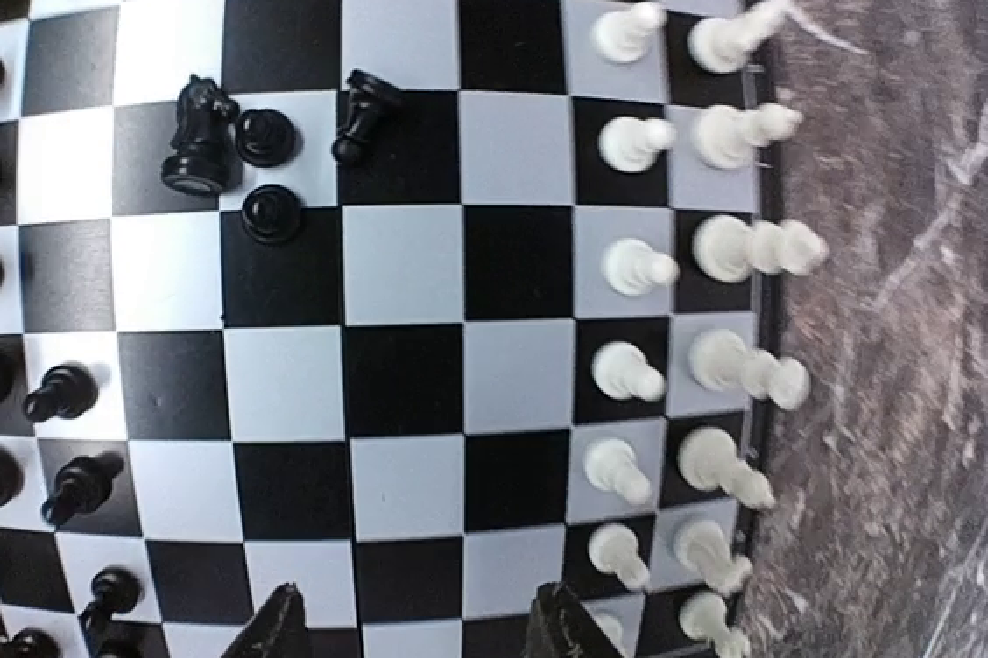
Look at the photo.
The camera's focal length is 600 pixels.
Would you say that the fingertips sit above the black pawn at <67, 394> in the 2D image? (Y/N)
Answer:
N.
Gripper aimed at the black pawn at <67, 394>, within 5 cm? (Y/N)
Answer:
N
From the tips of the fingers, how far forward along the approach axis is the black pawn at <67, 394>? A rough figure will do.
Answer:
The black pawn at <67, 394>: 2 in.
